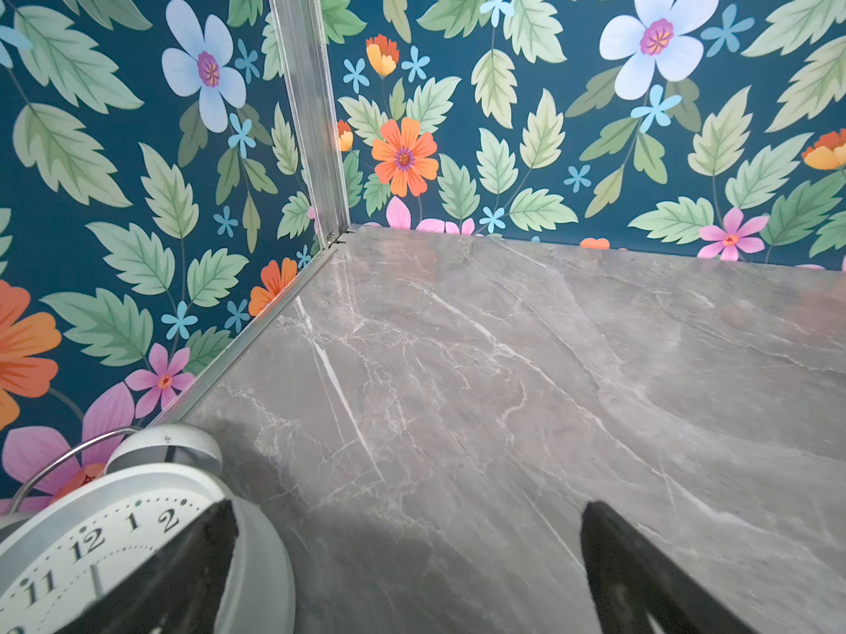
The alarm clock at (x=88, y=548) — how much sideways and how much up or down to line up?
Left 122 mm, then down 46 mm.
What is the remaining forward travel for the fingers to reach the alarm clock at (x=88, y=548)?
~24 mm.
